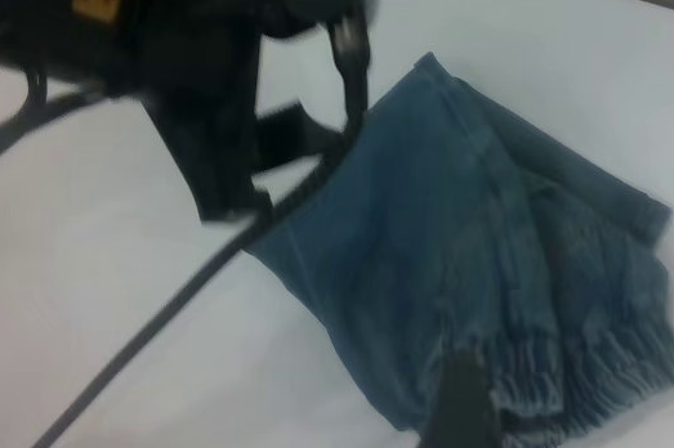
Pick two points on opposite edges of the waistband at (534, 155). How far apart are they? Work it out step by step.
Real span: about 3.1 cm
Opposite edges: (526, 168), (548, 135)
Apparent span = sqrt((548 - 526)^2 + (168 - 135)^2) = 40 px
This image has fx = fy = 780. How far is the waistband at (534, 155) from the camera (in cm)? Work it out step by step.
Distance from the camera = focal length * real span / apparent span = 780 * 3.1 / 40 = 60.5 cm
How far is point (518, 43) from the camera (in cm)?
64.1
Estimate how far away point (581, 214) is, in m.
0.54
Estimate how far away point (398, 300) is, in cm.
57.8
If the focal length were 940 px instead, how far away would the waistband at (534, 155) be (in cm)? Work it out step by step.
Distance from the camera = focal length * real span / apparent span = 940 * 3.1 / 40 = 72.8 cm
